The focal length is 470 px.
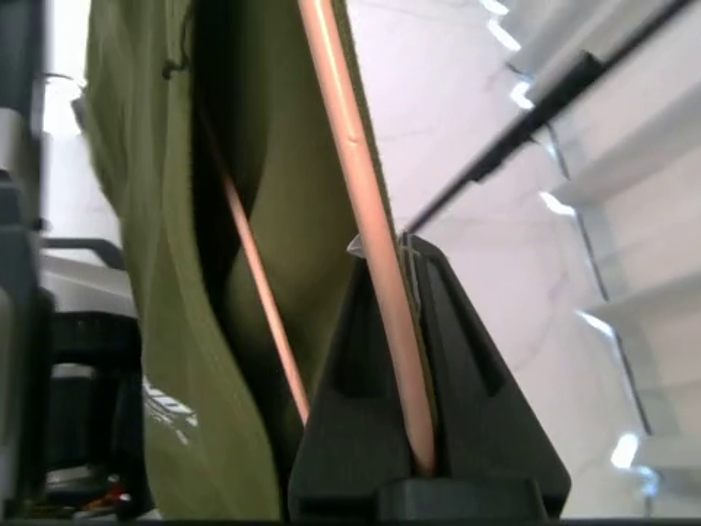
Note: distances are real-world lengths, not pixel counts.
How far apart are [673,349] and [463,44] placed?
3.925 feet

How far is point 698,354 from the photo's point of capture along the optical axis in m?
1.211

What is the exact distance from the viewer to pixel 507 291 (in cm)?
136.3

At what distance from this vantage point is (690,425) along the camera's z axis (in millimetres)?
1234

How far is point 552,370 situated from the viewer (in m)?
1.317

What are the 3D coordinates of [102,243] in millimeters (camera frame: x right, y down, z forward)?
(-436, -35, 836)

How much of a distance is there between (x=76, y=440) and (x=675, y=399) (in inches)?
56.07

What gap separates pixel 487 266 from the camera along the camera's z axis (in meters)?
1.367

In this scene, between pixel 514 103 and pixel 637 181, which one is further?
pixel 514 103

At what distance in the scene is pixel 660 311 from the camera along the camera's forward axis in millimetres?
1271

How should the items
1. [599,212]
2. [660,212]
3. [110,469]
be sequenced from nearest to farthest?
[110,469] → [660,212] → [599,212]

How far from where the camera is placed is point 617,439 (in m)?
1.305

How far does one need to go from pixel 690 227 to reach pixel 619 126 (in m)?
0.382

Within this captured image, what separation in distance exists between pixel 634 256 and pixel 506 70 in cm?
79.7

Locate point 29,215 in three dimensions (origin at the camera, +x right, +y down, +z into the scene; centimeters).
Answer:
(-23.3, -3.5, 34.5)

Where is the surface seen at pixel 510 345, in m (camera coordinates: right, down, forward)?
(0.442, 0.228, 1.300)

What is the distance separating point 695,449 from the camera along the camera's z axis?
114.4 centimetres

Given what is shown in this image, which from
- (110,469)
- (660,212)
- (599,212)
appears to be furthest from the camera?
(599,212)

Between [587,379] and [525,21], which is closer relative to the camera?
[587,379]

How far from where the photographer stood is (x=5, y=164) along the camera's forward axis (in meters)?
0.322

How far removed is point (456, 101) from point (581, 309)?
0.775m

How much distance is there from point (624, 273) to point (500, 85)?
76.9 centimetres
